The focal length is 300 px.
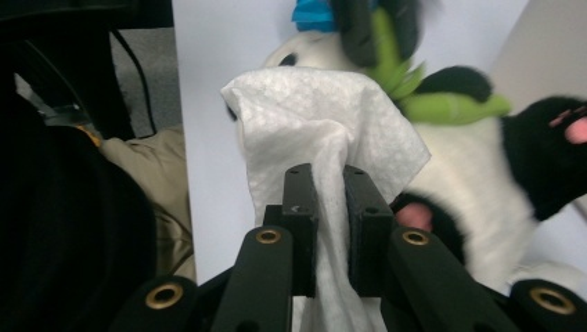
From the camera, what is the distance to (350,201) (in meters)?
0.085

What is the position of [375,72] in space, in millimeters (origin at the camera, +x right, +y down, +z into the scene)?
(46, -52, 166)

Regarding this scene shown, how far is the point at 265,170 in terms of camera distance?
0.115m

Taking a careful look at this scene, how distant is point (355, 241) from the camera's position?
0.255 ft

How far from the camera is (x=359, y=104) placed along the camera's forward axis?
0.364ft

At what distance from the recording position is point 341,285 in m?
0.077

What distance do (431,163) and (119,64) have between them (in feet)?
5.336

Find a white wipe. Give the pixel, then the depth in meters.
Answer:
(326, 127), 0.109 meters

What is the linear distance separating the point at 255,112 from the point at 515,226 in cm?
14.0

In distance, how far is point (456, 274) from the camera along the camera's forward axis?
5.6 centimetres

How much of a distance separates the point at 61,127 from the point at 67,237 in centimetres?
17.5

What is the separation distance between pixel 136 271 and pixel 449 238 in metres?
0.300

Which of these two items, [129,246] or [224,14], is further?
[224,14]

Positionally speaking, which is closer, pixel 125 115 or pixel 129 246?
pixel 129 246

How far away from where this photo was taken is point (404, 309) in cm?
6.1

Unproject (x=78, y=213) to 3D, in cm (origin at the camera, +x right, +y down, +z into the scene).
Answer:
(-20.9, 4.6, 29.0)

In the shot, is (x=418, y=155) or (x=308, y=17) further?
(x=308, y=17)

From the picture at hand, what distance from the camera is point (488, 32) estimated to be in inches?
14.57
